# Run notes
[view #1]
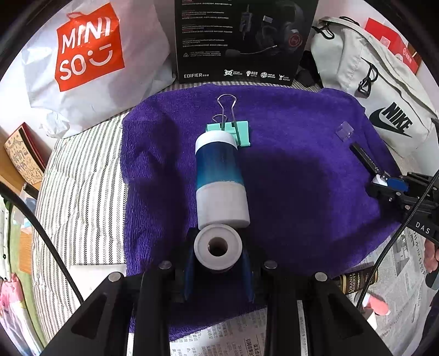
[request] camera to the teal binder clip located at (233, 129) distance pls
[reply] 156 millimetres
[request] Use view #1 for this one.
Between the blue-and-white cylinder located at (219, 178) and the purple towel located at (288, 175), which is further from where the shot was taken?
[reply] the purple towel
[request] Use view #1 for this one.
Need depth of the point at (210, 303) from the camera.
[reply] 104 millimetres
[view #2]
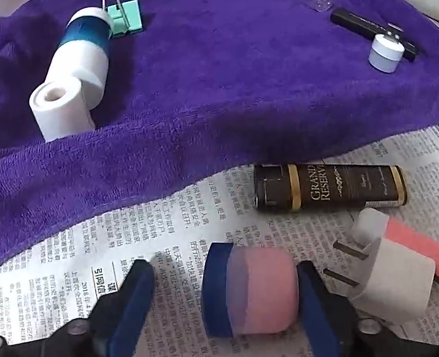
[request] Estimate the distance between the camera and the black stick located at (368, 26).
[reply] 211 millimetres
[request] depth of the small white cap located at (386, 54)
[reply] 179 millimetres
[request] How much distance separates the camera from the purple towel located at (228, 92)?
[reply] 175 millimetres
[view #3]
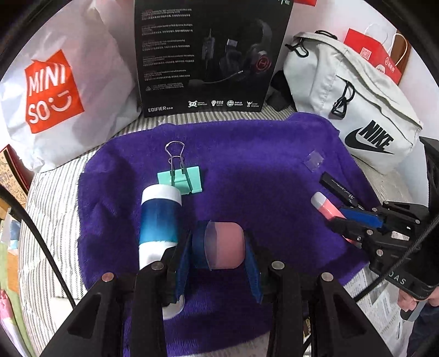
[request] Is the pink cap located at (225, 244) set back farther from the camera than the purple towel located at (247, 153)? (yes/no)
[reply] no
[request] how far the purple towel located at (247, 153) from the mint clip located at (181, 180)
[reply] 94 millimetres
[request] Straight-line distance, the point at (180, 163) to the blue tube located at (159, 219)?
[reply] 86 millimetres
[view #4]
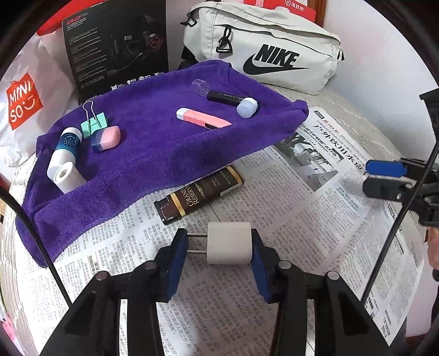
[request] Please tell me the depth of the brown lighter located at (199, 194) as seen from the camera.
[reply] 136 millimetres
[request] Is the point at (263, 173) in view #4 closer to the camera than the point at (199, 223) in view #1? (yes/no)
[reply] no
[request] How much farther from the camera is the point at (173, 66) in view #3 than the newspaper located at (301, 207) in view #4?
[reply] 37 millimetres
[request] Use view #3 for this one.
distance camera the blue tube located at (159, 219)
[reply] 117 millimetres
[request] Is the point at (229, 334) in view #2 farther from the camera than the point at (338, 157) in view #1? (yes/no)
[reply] no
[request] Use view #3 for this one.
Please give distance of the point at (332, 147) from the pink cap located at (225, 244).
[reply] 238 millimetres
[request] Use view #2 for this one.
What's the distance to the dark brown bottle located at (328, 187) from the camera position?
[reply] 134 millimetres
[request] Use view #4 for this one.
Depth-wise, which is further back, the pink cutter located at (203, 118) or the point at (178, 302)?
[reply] the pink cutter located at (203, 118)
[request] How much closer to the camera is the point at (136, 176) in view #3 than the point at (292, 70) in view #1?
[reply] 56 millimetres
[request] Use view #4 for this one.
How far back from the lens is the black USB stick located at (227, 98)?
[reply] 220 millimetres
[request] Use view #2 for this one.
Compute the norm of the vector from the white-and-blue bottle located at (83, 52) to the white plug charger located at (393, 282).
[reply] 186 millimetres
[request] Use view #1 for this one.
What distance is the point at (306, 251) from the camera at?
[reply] 122 millimetres
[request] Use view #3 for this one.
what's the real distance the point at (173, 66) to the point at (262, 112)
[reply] 182 millimetres
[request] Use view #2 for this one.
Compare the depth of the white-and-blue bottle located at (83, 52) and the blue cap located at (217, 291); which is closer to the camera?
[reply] the blue cap
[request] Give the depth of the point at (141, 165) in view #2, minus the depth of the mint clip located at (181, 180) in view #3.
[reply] -35 millimetres
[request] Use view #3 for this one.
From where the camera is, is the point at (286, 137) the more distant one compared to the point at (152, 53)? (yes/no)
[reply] yes
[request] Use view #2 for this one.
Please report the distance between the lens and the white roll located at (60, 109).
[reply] 129 millimetres
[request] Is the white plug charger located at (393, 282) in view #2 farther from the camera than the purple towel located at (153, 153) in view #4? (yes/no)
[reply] no
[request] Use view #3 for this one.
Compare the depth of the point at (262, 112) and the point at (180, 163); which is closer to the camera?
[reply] the point at (180, 163)
